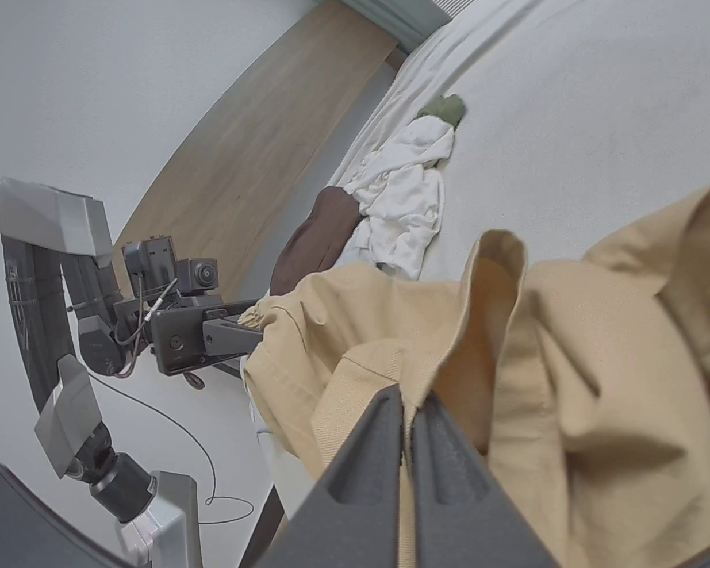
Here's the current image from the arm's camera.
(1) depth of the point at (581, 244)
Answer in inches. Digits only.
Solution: 6.2
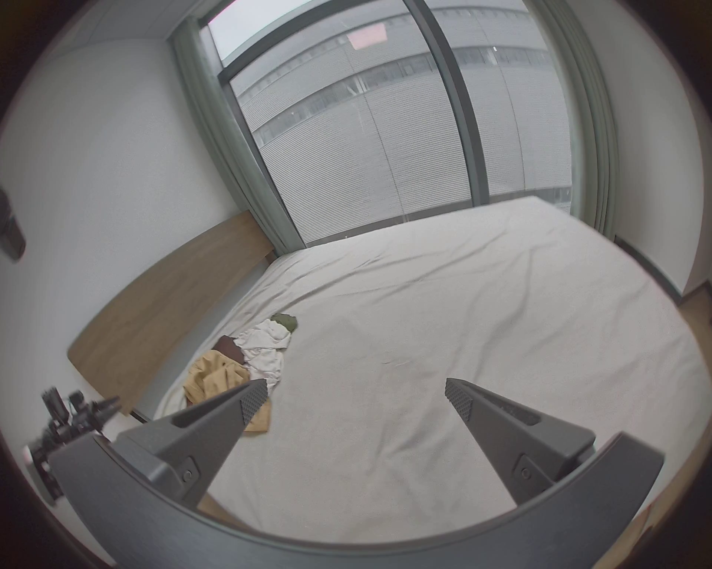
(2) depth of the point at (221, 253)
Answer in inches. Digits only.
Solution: 43.4
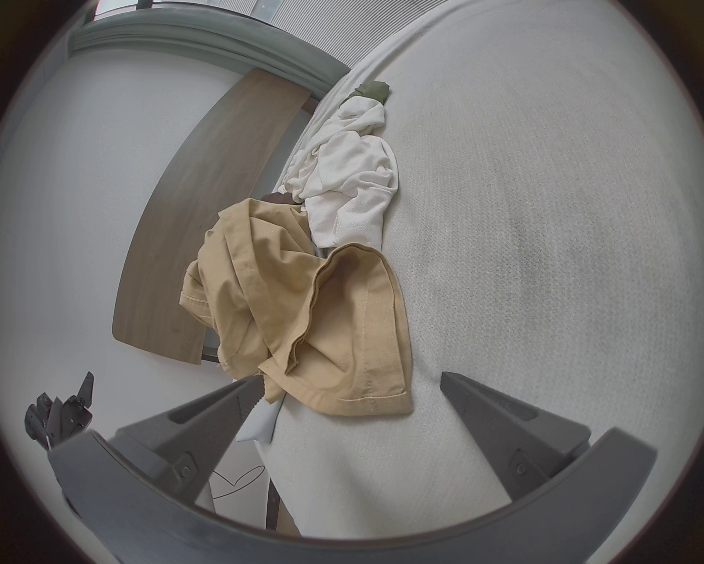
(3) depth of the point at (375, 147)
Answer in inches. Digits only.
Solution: 6.2
